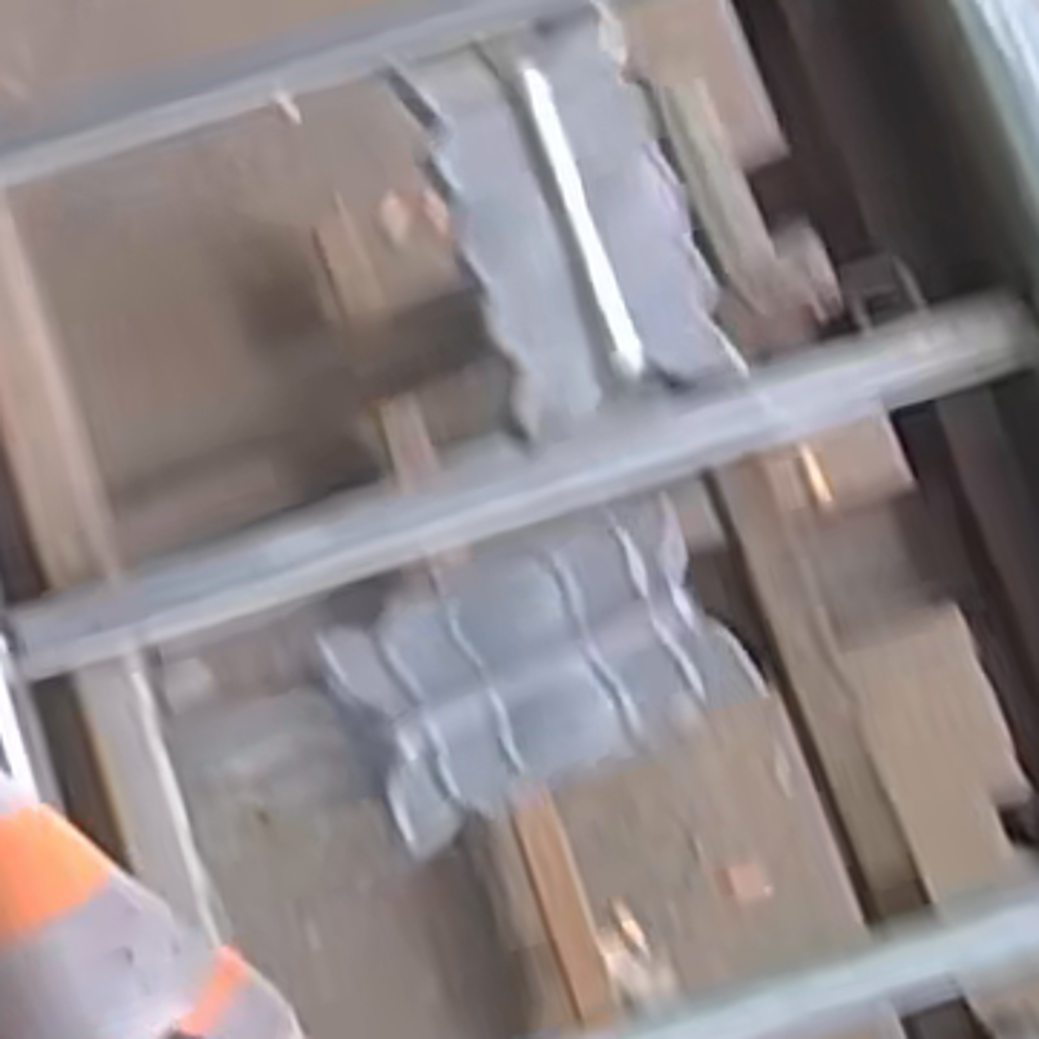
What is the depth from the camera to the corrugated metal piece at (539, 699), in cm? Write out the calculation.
Edge pixels: (330, 702), (681, 528)
Actual span across the line of sight ~ 13.3 cm
Apparent span = sqrt((681 - 330)**2 + (702 - 528)**2) = 392 px
Focal length ~ 1920 px
Depth = focal length * actual span / apparent span = 1920 * 13.3 / 392 = 65.1 cm
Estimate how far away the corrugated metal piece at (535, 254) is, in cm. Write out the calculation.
Edge pixels: (459, 54), (589, 414)
Actual span across the line of sight ~ 13.1 cm
Apparent span = sqrt((589 - 459)**2 + (414 - 54)**2) = 383 px
Depth = focal length * actual span / apparent span = 1920 * 13.1 / 383 = 65.7 cm
